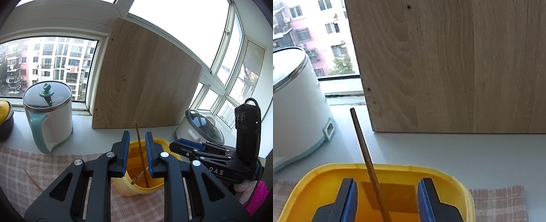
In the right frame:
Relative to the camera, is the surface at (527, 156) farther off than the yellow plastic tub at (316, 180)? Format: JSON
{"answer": true}
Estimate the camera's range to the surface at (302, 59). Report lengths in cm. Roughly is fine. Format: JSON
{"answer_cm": 36}
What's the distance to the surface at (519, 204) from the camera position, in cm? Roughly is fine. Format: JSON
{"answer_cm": 28}
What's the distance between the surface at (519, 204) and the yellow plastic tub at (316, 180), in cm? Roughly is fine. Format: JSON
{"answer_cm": 25}
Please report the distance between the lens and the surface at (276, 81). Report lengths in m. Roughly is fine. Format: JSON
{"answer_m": 0.32}
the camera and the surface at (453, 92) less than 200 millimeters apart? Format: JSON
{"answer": false}
